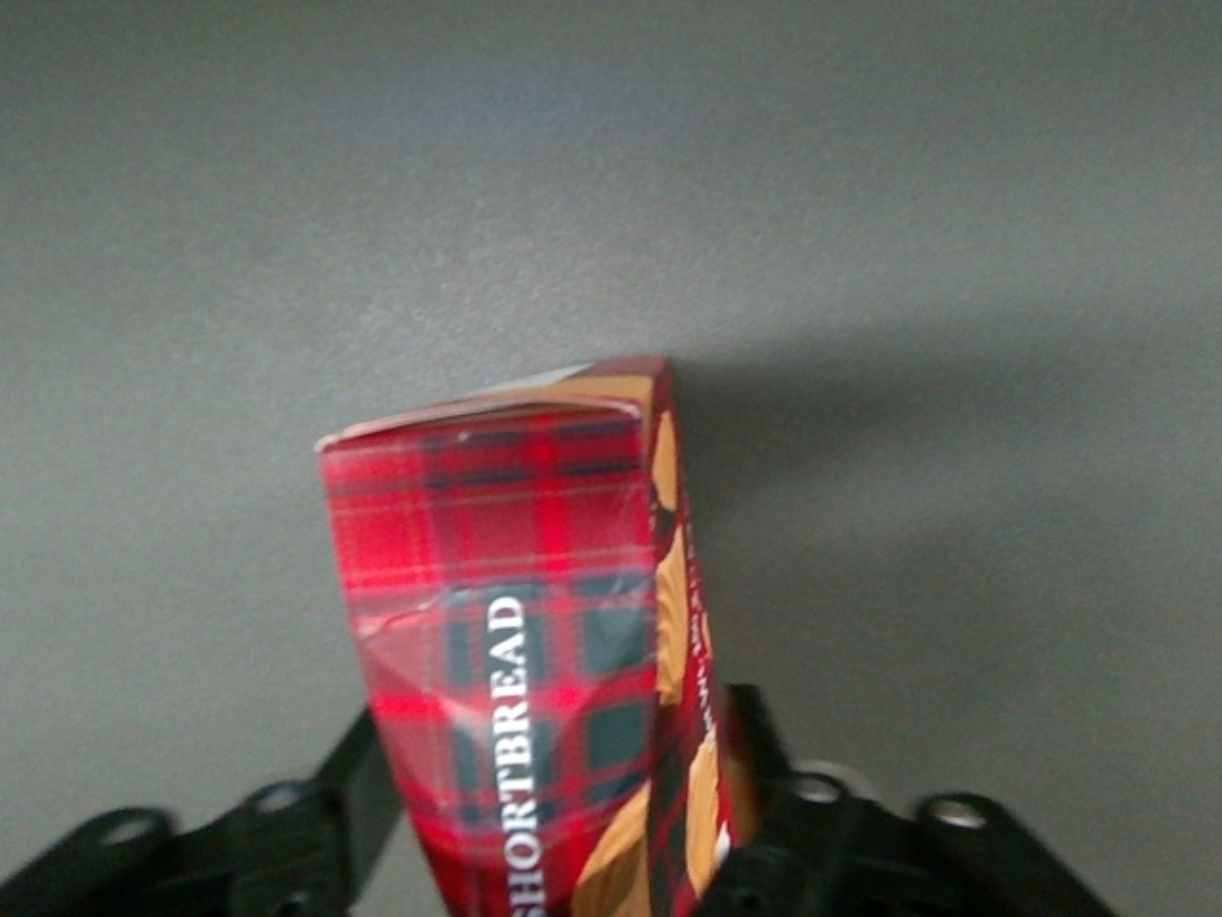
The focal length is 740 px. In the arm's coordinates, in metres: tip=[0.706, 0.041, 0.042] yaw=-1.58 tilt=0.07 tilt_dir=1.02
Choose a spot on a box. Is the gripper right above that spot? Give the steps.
Box: pixel (520, 574)
Where the gripper would land: (578, 646)
Gap right in the picture ~ 0.005 m, after correcting for the viewing angle (in raw pixels, the point is left of the landing spot)
Gap up in the picture ~ 0.049 m
Picture right, in the arm's axes = (cos(yaw), sin(yaw)) = (cos(-1.58), sin(-1.58)) = (-0.009, -1.000)
Picture up, in the arm's axes = (-sin(yaw), cos(yaw)) = (1.000, -0.009)
Move = gap right * picture right + gap up * picture up = 0.005 * (-0.009, -1.000) + 0.049 * (1.000, -0.009) = (0.049, -0.005) m
New position = tip + move = (0.706, 0.041) + (0.049, -0.005) = (0.755, 0.036) m
Length of the move = sqrt(0.049**2 + (-0.005)**2) = 0.049 m
Lined up (within 0.02 m)? 0.049 >= 0.02, so no
